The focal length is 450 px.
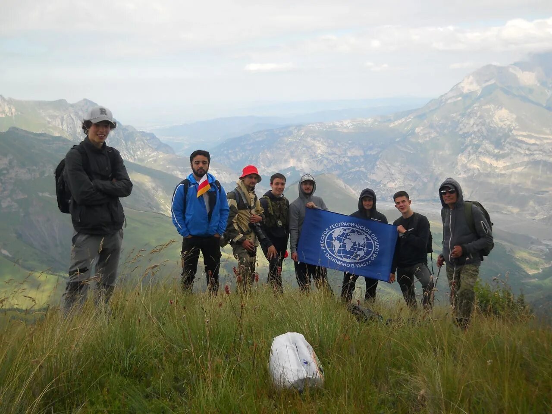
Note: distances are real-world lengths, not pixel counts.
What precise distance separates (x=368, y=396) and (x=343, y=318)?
1.64 metres

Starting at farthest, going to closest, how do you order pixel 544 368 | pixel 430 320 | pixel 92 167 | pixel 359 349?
pixel 92 167, pixel 430 320, pixel 359 349, pixel 544 368

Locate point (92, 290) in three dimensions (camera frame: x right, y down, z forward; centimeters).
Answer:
(-245, 111, 602)

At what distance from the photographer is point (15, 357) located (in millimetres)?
3553

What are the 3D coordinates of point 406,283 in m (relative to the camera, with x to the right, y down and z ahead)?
(2.49, 1.46, 8.66)

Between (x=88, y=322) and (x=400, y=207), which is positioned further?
(x=400, y=207)

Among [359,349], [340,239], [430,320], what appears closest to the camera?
[359,349]

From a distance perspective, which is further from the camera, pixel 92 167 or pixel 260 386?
pixel 92 167

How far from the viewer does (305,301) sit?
17.8 feet

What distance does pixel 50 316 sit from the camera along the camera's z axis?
5.05 meters

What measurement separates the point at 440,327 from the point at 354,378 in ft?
4.72

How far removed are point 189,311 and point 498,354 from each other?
9.74 ft

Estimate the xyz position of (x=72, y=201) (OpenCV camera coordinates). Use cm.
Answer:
(-274, -7, 609)

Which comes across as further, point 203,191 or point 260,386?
point 203,191

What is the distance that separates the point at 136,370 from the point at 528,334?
11.5 feet

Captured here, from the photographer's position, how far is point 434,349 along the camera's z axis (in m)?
4.19

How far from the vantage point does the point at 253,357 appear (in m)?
3.80

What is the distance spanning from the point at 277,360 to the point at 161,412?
98cm

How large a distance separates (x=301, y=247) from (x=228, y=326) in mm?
4859

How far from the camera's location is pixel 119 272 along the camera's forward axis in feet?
22.0

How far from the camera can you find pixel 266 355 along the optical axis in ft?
13.0

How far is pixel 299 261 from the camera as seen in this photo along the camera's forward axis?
9.06 m

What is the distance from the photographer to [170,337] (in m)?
4.27
